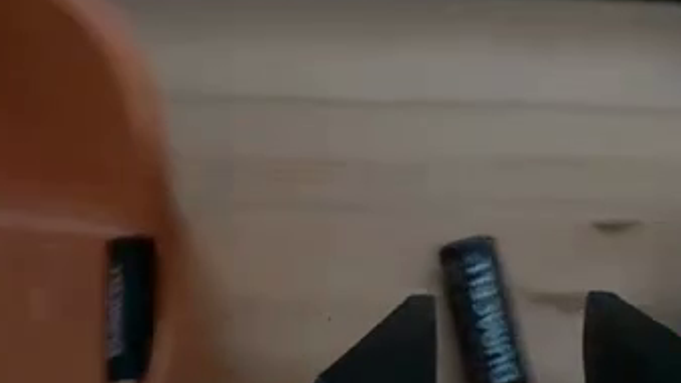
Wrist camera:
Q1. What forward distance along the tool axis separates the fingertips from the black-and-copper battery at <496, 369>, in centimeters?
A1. 2.0

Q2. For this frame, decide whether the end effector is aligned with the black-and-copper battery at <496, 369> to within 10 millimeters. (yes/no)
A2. No

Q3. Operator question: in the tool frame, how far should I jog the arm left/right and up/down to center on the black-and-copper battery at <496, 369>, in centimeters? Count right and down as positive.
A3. [0.3, 2.5]

